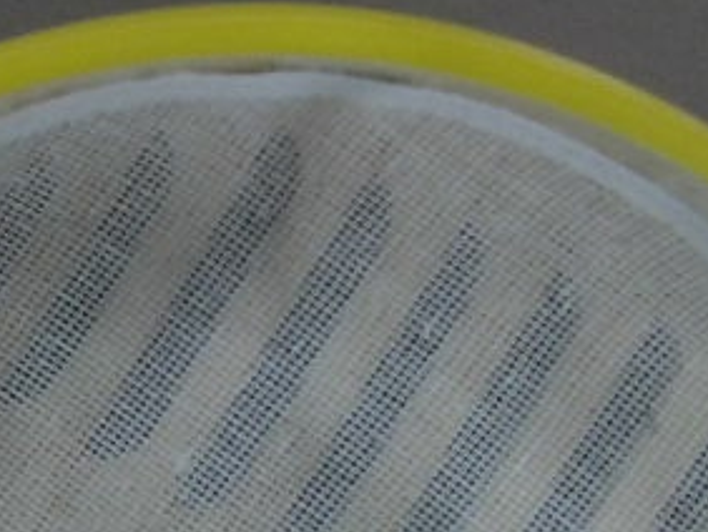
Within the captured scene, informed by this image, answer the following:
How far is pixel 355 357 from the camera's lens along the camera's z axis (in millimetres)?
175

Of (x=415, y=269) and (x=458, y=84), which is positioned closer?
(x=458, y=84)

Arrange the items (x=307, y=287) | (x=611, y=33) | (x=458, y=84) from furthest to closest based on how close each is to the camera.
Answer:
(x=611, y=33), (x=307, y=287), (x=458, y=84)

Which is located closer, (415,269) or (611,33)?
(415,269)

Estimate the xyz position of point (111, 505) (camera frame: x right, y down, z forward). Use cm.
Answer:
(-3.6, 3.6, 17.1)

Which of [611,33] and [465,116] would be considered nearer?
[465,116]

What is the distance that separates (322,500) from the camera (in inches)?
6.87

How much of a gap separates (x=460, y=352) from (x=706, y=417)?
37mm

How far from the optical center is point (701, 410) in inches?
7.05

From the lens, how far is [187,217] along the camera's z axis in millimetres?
171

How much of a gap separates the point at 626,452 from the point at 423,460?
1.19 inches

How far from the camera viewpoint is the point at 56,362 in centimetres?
17.0

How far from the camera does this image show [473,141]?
16.5 cm

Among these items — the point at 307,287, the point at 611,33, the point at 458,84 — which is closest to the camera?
the point at 458,84

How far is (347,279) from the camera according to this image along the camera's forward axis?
17.5cm

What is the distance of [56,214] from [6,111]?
0.023 metres

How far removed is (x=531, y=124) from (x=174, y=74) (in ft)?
0.155

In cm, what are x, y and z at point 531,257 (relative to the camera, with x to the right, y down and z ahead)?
(2.5, -0.1, 17.5)

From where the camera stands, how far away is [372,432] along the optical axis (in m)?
0.175

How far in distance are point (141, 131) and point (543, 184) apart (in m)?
0.056

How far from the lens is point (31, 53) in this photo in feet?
0.455

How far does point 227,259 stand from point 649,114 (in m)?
0.062

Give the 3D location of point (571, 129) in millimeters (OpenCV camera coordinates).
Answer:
(27, -17, 155)
